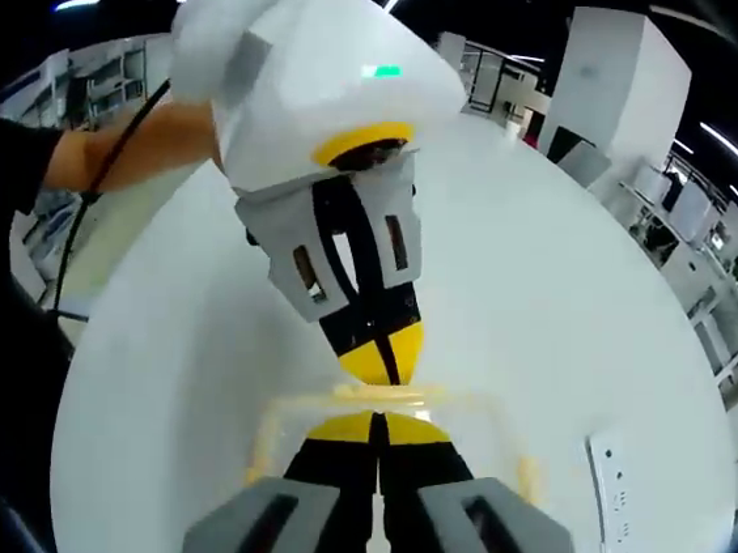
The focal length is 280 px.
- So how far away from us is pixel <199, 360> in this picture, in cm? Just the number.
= 21
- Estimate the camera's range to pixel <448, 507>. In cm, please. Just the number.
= 5
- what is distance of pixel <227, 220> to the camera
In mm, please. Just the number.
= 361
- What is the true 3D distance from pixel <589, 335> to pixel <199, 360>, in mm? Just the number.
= 452
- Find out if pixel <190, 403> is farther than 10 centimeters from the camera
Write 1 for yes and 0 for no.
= 1
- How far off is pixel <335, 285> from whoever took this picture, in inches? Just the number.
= 5
